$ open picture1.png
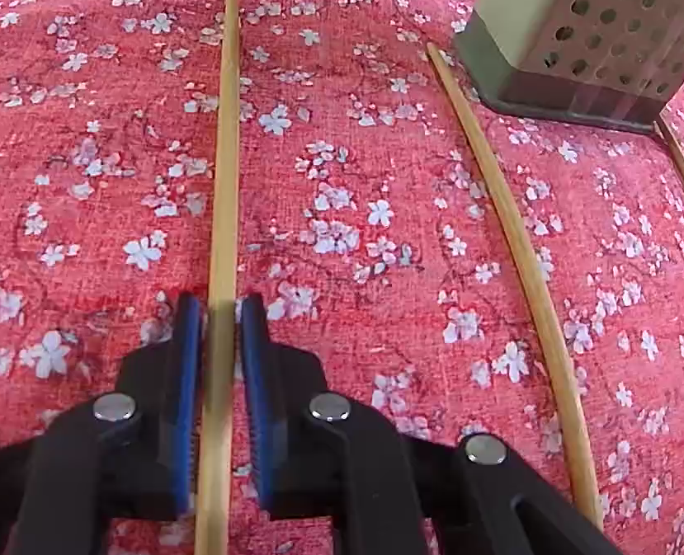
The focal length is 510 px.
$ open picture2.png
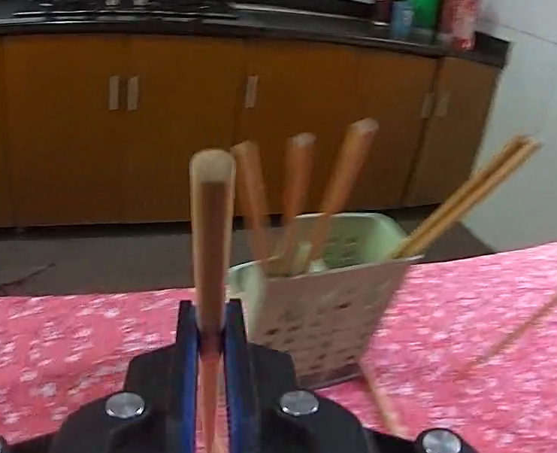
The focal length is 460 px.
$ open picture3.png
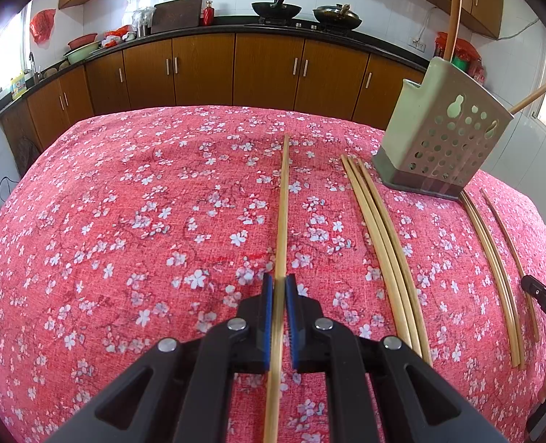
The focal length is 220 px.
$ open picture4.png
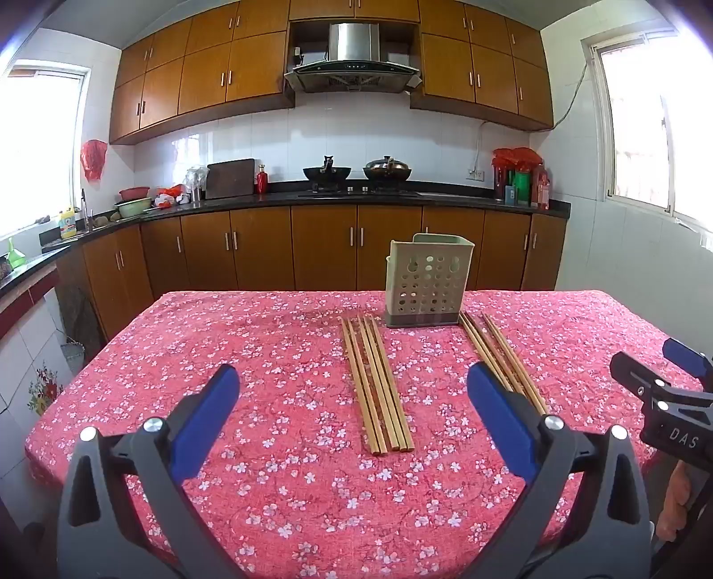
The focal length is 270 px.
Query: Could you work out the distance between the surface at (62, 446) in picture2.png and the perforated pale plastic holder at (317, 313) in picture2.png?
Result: Estimated: 10 inches.
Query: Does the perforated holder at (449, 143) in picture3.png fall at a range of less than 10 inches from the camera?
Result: Yep.
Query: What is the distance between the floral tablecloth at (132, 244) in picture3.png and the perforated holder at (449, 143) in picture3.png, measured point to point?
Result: 11 inches
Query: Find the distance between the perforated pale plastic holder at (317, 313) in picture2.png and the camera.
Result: That's 13 inches.
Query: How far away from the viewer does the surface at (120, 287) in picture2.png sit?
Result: It's 53 inches away.
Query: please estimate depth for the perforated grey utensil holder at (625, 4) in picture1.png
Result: Close to 6 inches.
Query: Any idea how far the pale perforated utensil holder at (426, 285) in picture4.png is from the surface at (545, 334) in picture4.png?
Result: I'd say 10 inches.
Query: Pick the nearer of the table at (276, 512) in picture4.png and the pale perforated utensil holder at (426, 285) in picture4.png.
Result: The table.
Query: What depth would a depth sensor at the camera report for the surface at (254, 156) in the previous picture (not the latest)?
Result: 8 inches, roughly.
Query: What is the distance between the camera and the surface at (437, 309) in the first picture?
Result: Estimated at 6 inches.
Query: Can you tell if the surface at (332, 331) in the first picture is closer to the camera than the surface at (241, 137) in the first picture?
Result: Yep.
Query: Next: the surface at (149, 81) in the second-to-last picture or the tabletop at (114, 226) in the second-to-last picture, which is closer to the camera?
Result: The tabletop at (114, 226) in the second-to-last picture, by the look of it.
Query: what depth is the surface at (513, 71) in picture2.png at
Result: 67 inches or so.
